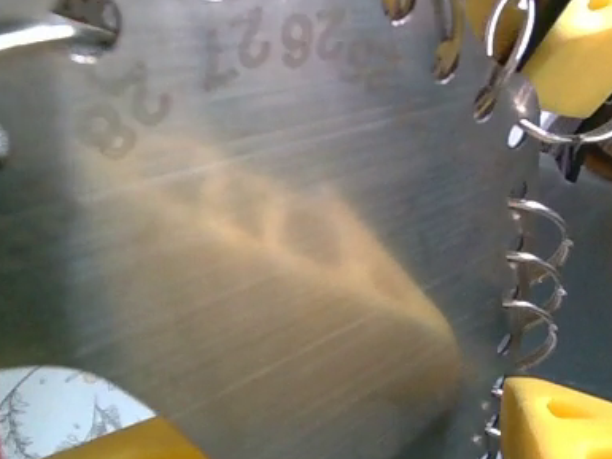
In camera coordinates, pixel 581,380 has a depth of 0.512 m.
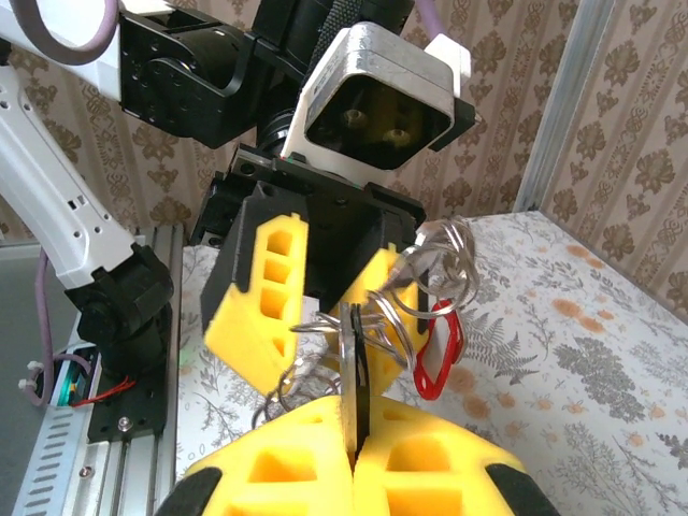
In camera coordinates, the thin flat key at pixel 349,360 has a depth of 0.071 m.
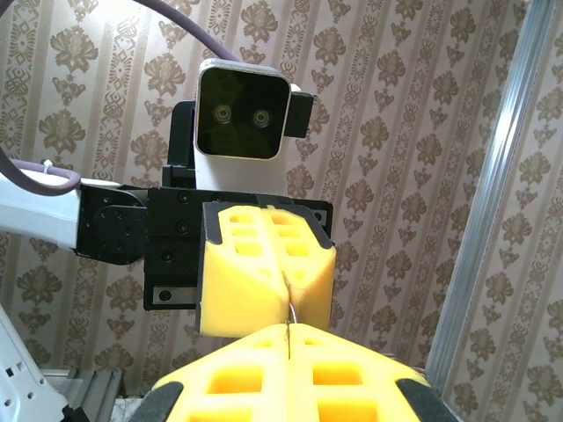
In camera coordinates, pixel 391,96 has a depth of 0.714 m.
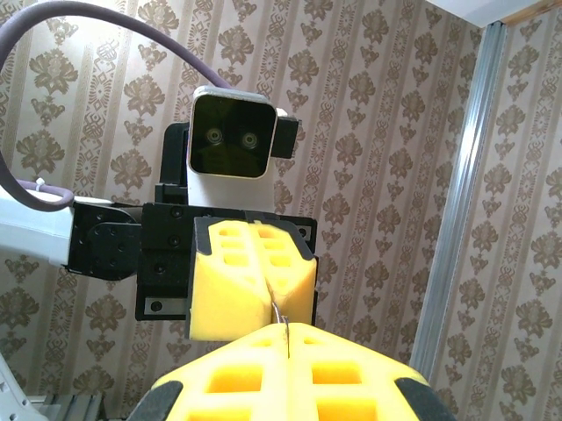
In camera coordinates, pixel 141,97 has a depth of 0.603 m.
